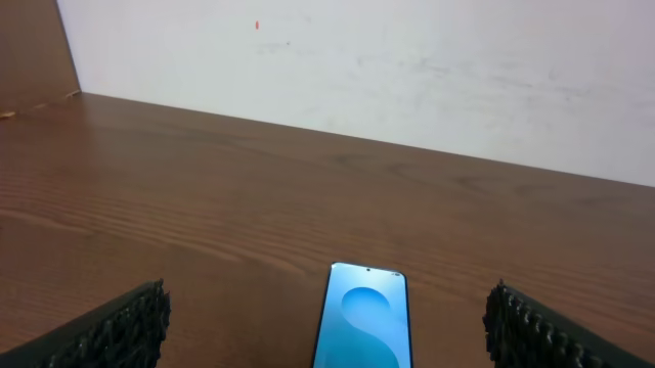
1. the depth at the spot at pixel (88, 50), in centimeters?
That's 60.3 centimeters.
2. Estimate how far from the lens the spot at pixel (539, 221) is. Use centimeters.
About 44.9 centimeters.
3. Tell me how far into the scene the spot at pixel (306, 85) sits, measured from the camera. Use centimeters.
It's 58.4 centimeters away.
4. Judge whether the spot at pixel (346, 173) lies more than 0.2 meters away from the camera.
Yes.
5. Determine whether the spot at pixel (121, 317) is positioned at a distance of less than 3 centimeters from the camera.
No.
